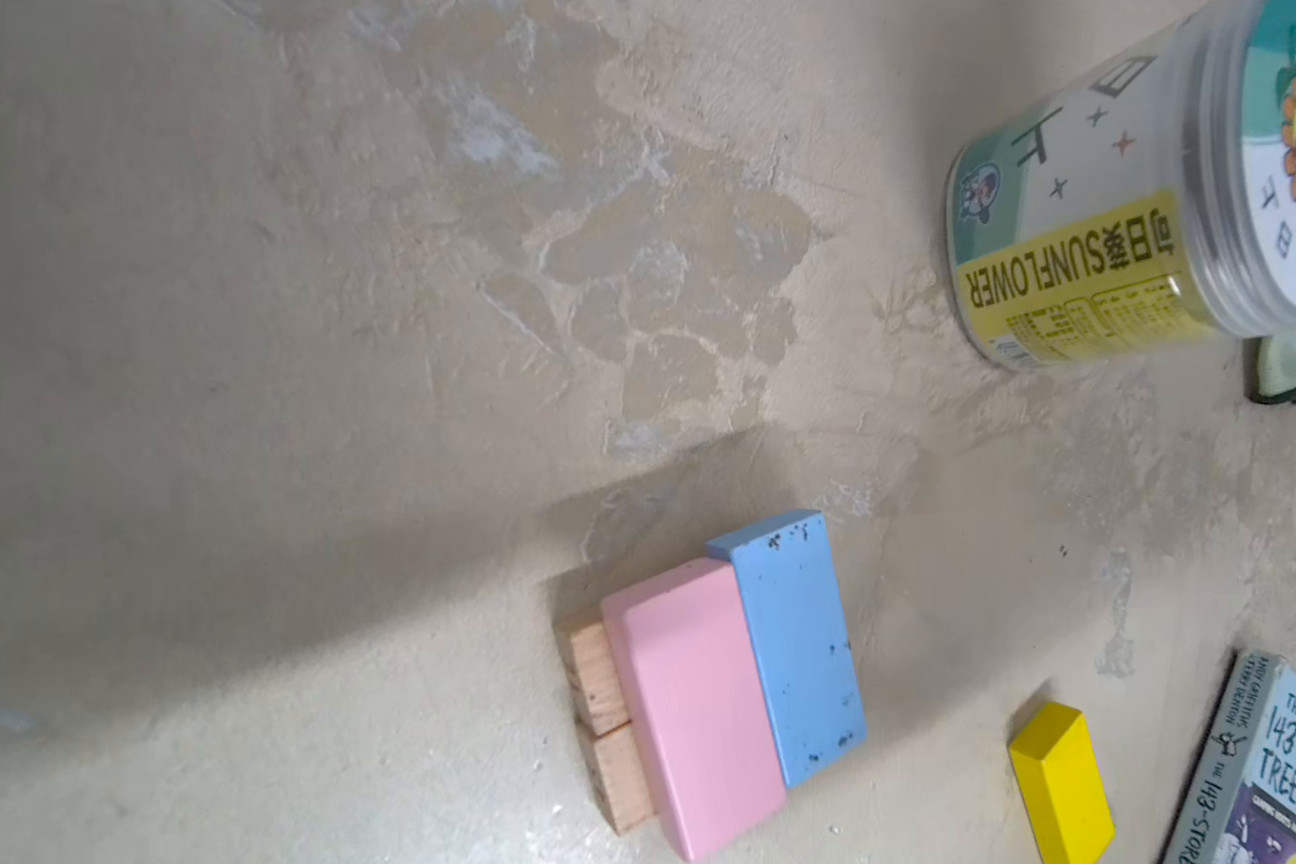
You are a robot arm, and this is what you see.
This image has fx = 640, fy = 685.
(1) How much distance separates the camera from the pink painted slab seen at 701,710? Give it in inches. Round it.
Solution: 6 in.
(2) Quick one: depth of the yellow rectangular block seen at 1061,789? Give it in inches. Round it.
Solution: 10 in.
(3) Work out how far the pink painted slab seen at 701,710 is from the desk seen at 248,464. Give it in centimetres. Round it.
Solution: 10 cm.
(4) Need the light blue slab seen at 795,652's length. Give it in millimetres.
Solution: 63 mm.
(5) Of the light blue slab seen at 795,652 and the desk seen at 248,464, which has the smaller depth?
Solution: The desk.
